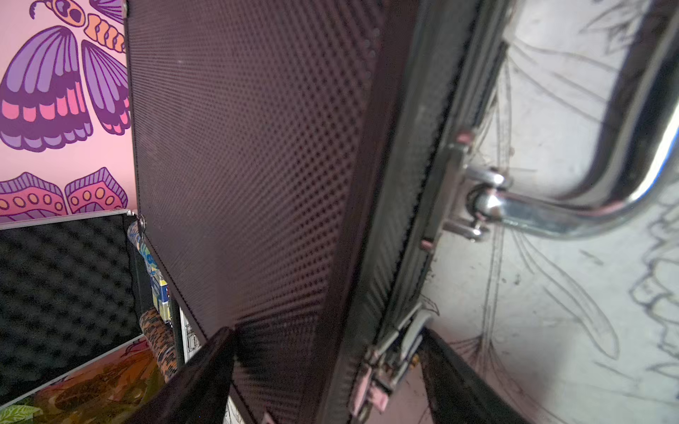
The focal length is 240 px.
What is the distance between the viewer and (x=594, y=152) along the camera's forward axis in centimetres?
6.5

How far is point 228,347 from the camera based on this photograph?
8.3 centimetres

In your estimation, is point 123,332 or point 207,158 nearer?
point 207,158

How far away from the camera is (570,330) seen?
0.07 m

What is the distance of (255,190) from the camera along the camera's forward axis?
0.07 m

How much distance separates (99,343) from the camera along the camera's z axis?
1.195 feet

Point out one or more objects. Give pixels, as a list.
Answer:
- latch [382,371]

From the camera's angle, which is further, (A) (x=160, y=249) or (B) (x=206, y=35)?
(A) (x=160, y=249)

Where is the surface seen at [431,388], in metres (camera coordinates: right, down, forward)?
(0.039, 0.064, 0.089)

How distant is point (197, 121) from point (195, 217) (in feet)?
0.13

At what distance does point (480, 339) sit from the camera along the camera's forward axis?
0.294ft

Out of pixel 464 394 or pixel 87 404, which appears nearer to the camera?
pixel 464 394

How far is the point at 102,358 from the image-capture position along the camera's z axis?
1.205ft

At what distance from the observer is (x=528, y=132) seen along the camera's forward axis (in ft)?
0.24

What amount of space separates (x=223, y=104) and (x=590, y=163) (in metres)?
0.11

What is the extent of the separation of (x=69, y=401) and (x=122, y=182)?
313mm

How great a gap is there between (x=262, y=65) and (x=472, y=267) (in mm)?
95

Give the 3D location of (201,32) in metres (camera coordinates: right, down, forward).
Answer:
(-0.046, -0.060, 0.087)
